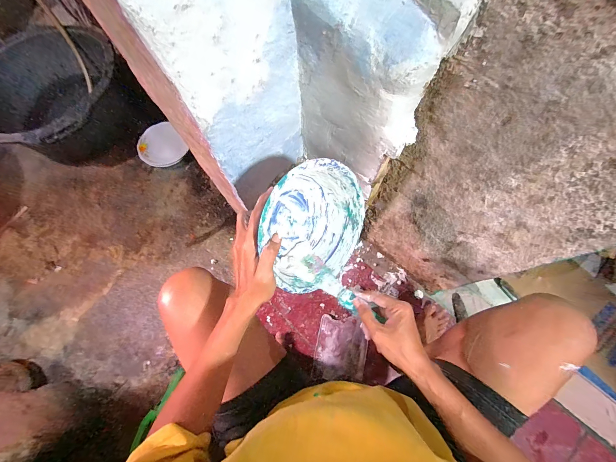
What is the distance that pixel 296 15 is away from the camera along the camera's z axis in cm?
31.7

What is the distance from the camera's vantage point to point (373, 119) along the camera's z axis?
0.366 meters

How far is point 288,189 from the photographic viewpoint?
40.2 centimetres

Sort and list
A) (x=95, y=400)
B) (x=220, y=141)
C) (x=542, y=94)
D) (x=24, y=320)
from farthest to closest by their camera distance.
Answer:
1. (x=24, y=320)
2. (x=95, y=400)
3. (x=220, y=141)
4. (x=542, y=94)

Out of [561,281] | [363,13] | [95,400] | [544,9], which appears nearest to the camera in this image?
[544,9]

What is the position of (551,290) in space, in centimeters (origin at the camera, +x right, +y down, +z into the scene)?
(85.1, 20.8, 92.4)

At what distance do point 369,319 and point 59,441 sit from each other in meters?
0.860

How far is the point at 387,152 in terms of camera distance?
39.4cm

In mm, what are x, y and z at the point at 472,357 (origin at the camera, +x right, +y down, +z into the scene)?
(273, 209, 438)

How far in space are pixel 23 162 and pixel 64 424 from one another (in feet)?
2.799

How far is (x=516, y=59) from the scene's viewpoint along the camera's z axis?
0.815ft

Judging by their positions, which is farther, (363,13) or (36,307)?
(36,307)

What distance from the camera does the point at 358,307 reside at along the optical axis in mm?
386

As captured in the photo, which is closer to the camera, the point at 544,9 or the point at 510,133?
the point at 544,9

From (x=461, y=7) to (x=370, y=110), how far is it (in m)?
0.136

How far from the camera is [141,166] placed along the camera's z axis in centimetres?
101.6

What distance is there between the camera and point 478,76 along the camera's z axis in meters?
0.279

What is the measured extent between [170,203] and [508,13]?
993 millimetres

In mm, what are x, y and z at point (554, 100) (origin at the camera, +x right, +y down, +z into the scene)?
(232, -123, 249)

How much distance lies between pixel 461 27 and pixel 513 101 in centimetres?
9.1

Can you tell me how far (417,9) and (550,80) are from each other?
14.2cm

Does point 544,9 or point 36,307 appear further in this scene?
point 36,307

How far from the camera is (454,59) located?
0.933ft
